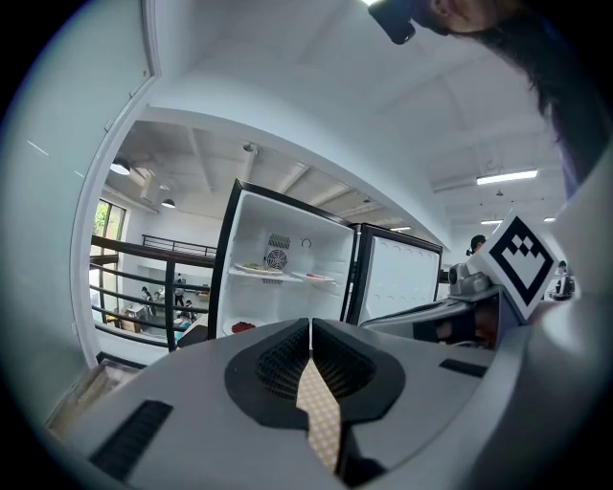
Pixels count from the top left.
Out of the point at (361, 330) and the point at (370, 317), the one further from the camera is the point at (370, 317).
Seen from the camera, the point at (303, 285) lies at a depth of sixty-three centimetres.
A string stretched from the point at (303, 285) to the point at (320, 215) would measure thirty-four centimetres.
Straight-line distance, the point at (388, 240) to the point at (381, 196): one hundred eighty centimetres.
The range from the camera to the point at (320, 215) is forty-two centimetres.
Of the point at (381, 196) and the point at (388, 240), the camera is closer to the point at (388, 240).
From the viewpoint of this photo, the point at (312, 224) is fifty centimetres away.
